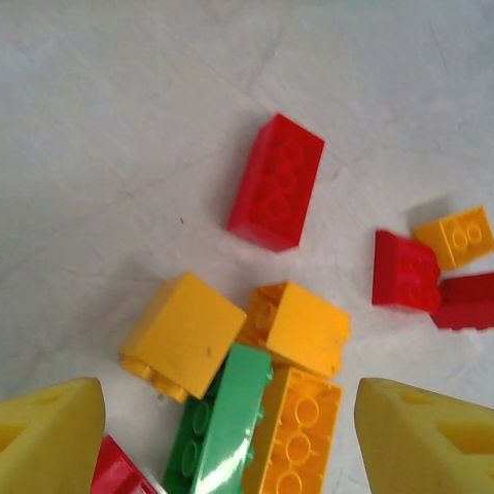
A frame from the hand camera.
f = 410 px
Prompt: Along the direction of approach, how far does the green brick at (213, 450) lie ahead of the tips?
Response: approx. 35mm

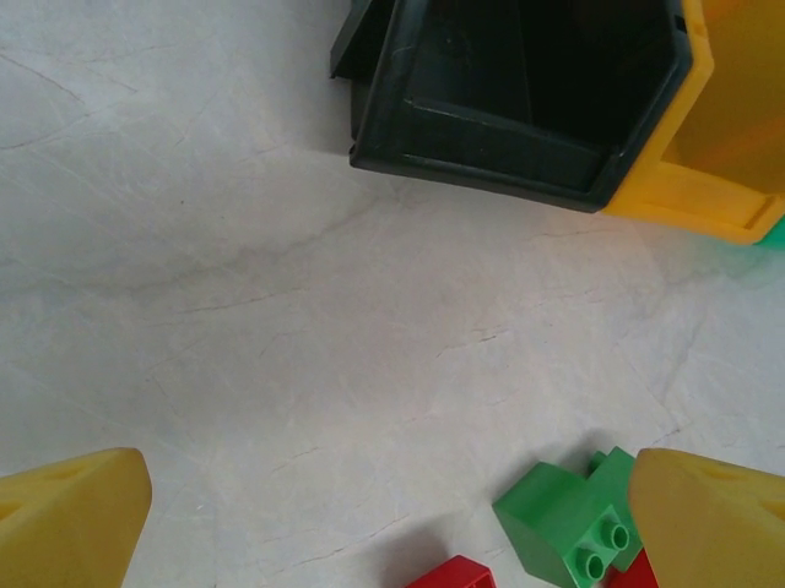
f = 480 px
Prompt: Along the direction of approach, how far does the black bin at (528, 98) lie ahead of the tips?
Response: approx. 202mm

